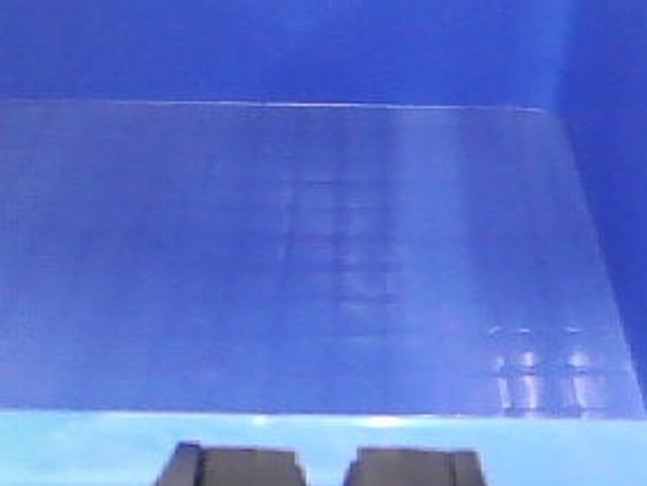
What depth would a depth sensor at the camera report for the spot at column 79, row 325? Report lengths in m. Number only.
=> 0.411
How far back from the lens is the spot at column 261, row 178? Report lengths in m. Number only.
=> 0.499
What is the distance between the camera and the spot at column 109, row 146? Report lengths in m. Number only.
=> 0.522
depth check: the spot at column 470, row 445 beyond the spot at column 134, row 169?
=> No.
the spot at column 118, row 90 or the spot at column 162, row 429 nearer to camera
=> spot at column 162, row 429
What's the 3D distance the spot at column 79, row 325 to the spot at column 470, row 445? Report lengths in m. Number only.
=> 0.294
